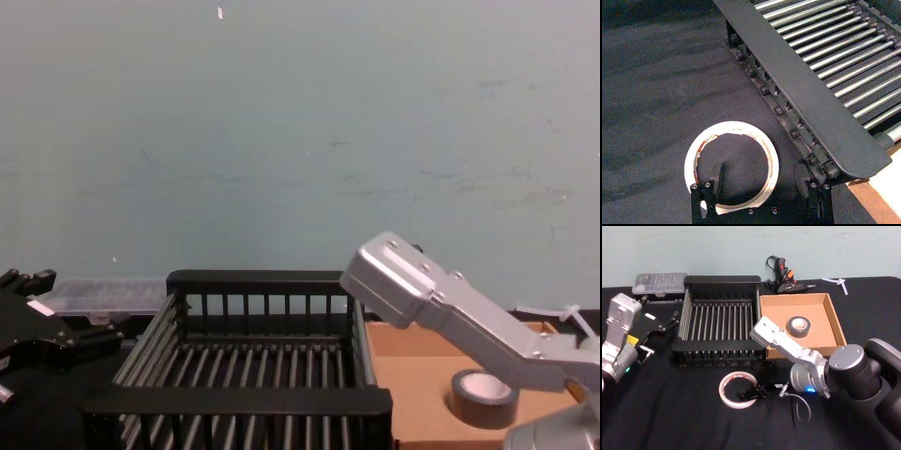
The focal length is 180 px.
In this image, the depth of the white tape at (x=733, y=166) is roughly 19 centimeters.
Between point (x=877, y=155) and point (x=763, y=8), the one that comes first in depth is point (x=877, y=155).
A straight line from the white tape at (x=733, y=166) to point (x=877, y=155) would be 13 centimeters long.
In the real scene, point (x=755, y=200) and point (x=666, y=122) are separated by 13 centimeters, point to point.
